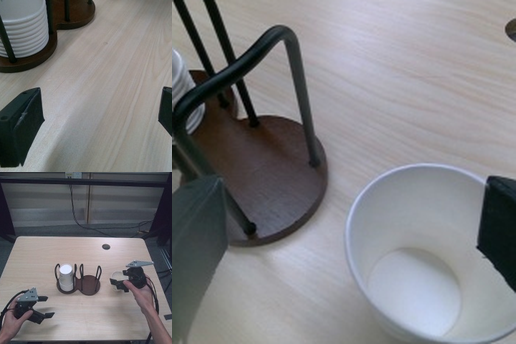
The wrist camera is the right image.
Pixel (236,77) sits 12.3 cm from the camera.
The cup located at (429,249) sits 21.0 cm from the camera.
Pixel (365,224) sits 16.9 cm from the camera.
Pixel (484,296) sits 17.4 cm from the camera.
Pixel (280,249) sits 21.6 cm from the camera.
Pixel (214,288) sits 20.4 cm from the camera.
